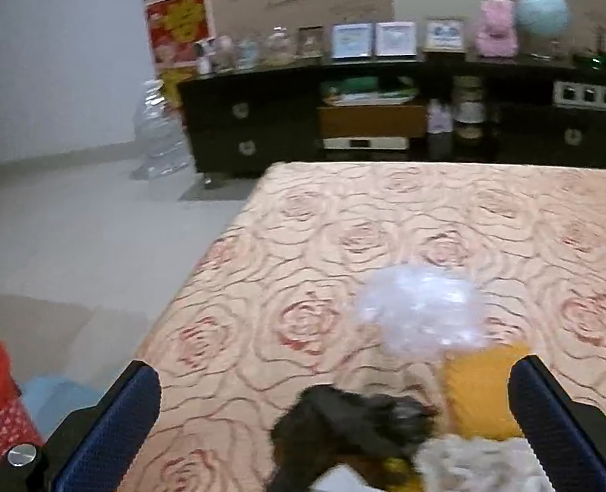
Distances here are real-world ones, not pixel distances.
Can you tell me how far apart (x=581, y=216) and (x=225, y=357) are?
447 millimetres

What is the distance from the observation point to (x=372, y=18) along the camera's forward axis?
5.082 feet

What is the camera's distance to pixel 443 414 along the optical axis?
27.7 centimetres

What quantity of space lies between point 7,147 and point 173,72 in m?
1.632

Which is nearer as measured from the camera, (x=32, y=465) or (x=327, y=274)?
(x=32, y=465)

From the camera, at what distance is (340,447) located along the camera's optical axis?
19.5 cm

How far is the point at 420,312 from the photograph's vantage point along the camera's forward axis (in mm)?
306

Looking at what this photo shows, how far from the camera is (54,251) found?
4.829ft

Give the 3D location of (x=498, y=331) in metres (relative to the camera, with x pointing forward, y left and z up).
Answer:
(0.334, -0.165, -0.073)

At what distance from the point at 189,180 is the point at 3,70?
176.6cm

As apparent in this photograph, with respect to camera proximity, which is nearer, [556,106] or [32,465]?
[32,465]

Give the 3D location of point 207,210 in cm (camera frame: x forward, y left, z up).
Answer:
(152.8, 34.5, 12.9)

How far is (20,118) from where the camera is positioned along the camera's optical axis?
7.631 feet

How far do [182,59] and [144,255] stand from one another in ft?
3.367

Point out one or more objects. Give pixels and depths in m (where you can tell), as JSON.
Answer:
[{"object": "clear plastic wad", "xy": [422, 310]}, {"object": "black crumpled wrapper", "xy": [345, 428], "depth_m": 0.201}]

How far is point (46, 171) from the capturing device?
240.3 centimetres

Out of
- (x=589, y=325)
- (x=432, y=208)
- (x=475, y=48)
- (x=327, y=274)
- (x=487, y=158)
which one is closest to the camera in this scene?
(x=589, y=325)

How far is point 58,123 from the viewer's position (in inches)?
89.43
